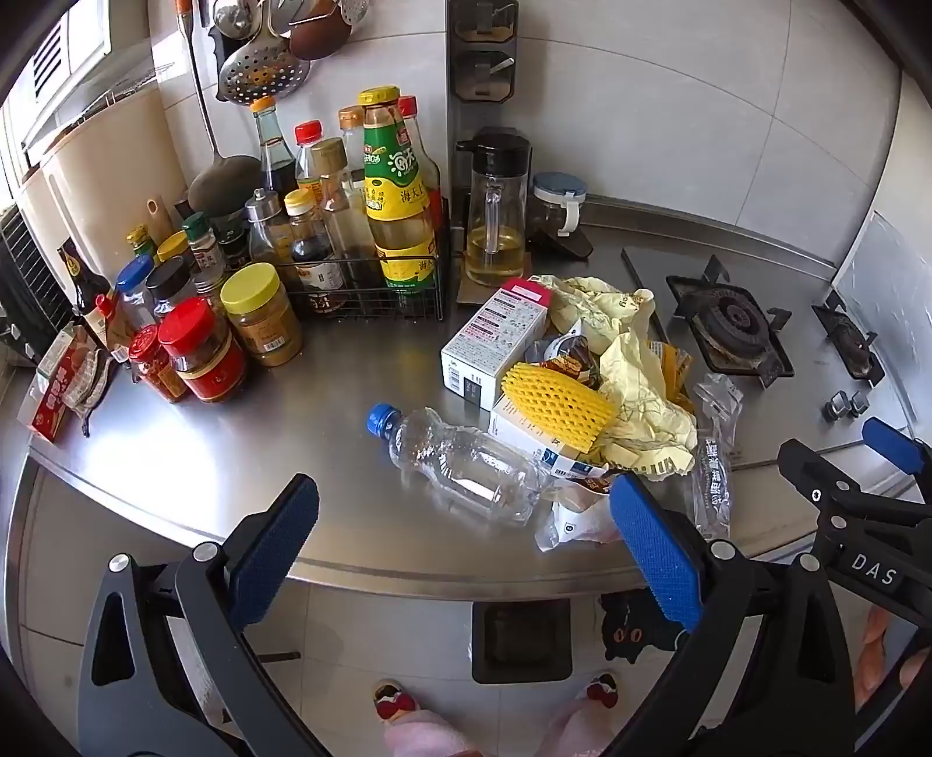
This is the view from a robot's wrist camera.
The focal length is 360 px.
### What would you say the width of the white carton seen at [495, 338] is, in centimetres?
Probably around 6.3 centimetres.

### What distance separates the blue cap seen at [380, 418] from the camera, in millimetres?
Close to 303 millimetres.

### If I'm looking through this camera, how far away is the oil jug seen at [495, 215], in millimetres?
Approximately 351 millimetres.

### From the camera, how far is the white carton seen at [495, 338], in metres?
Roughly 0.338 metres.

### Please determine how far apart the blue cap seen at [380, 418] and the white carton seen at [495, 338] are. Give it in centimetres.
They're about 13.0 centimetres apart.

